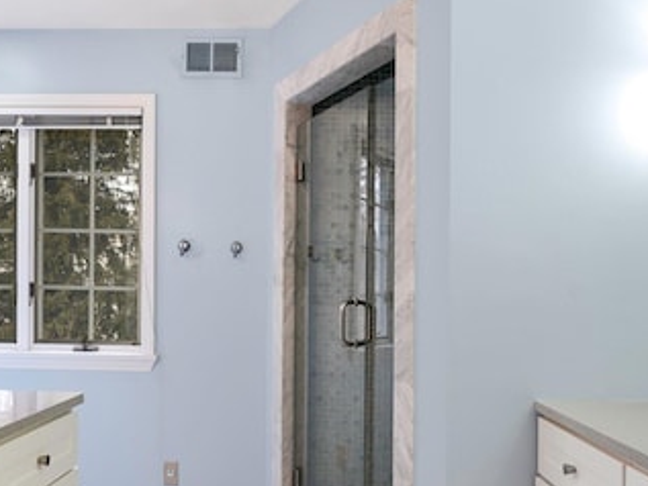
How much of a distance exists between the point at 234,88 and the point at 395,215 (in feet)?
4.40

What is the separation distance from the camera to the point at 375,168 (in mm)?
2620

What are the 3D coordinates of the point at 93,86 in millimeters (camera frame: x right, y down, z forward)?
(-1034, -690, 3214)

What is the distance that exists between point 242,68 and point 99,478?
194 centimetres

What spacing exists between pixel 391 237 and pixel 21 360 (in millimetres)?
1776

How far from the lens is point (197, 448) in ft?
10.1

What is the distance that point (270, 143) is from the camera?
3.16m

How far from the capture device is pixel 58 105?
3.20m

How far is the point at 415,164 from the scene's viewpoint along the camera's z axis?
82.0 inches

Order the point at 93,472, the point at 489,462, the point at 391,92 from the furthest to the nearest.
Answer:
the point at 93,472 > the point at 391,92 > the point at 489,462

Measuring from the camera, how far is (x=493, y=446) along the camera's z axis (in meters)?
1.87

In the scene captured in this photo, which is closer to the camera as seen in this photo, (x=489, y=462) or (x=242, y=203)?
(x=489, y=462)

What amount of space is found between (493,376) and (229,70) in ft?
6.32

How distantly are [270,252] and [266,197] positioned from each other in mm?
243

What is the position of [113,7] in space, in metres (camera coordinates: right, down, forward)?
(-0.87, -0.96, 3.00)

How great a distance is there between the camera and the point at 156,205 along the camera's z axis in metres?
3.16

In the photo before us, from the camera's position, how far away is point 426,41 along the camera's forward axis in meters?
2.09

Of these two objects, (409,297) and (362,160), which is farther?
(362,160)

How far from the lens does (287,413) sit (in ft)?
9.58

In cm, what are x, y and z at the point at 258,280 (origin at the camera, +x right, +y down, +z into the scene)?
(-29, 17, 312)

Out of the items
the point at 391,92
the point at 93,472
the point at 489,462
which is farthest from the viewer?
the point at 93,472

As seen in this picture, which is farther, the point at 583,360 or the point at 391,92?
the point at 391,92

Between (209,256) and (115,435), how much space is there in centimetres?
91
